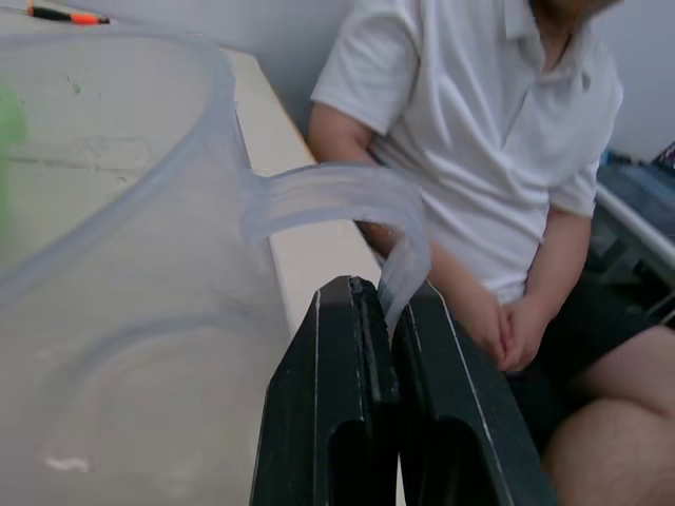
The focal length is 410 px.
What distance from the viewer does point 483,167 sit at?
0.64m

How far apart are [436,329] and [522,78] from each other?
0.64m

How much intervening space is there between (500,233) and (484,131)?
0.17m

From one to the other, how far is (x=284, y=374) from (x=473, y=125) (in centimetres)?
61.5

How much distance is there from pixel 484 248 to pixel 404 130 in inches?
9.25

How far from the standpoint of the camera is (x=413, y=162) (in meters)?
0.66

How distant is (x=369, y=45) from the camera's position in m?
0.58

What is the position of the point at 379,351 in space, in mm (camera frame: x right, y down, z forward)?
(7, 16, 65)

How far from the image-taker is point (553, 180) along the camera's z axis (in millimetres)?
675

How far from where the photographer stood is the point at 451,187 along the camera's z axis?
25.79 inches

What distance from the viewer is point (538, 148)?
2.107ft

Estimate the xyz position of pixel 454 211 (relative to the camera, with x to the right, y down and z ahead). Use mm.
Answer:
(191, -64, 676)

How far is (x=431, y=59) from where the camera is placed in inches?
22.37

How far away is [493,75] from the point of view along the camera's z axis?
1.931ft

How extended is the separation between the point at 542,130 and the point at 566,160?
0.244ft

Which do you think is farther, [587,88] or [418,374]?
[587,88]

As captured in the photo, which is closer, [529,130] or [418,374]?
[418,374]

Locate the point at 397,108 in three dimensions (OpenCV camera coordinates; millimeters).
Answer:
(90, -214, 619)

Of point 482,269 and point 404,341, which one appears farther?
point 482,269

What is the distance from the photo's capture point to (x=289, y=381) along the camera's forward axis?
0.06 metres

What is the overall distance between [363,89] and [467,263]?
0.33 m
